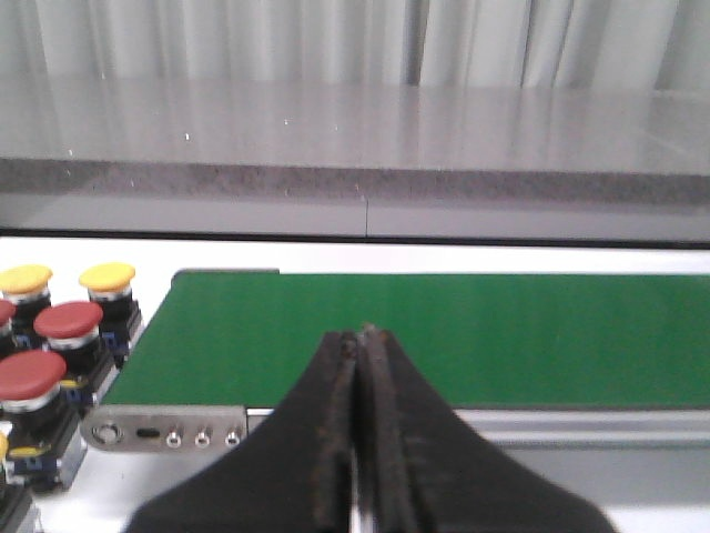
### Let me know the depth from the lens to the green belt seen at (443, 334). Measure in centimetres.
34.4 centimetres

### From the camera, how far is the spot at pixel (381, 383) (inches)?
3.7 inches

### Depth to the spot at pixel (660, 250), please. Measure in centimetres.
63.4 centimetres

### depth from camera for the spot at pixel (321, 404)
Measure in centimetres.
8.8 centimetres

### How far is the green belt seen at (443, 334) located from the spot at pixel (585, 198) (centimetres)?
34.6 centimetres

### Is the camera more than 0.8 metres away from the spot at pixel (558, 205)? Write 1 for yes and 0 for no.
0

